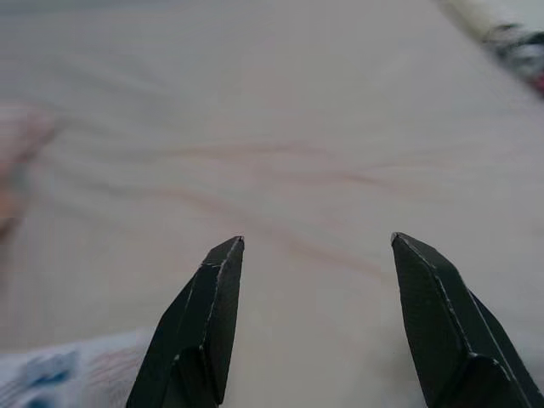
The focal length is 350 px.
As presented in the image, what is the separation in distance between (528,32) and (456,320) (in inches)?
27.11

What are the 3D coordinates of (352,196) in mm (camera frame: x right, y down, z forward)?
(98, -8, 441)

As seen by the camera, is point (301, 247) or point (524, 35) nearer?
point (301, 247)

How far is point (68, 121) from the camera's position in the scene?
0.517 metres

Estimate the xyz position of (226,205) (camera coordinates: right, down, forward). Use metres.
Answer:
(-0.060, 0.003, 0.433)

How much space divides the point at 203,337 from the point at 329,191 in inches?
15.29

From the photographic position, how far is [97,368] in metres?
0.322

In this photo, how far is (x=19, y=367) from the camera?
0.319m

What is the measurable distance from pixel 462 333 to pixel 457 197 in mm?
423

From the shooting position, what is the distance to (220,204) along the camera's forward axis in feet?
1.423

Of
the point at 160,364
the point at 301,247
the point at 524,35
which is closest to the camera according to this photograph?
the point at 160,364

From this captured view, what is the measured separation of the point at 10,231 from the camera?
0.411 m

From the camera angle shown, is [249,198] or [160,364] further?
[249,198]

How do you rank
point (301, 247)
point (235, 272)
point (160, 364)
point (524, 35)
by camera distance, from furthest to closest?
point (524, 35) > point (301, 247) > point (235, 272) > point (160, 364)

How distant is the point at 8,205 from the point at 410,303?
0.504 meters

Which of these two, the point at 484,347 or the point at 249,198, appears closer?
the point at 484,347

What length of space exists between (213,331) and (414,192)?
41.9 cm

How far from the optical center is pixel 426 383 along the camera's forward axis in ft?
0.262

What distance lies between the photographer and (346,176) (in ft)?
1.510

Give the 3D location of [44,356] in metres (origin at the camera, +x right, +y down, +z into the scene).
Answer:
(-0.218, 0.145, 0.326)

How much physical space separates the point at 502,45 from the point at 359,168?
14.85 inches

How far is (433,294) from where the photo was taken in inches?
3.13

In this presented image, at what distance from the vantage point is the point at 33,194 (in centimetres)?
44.4
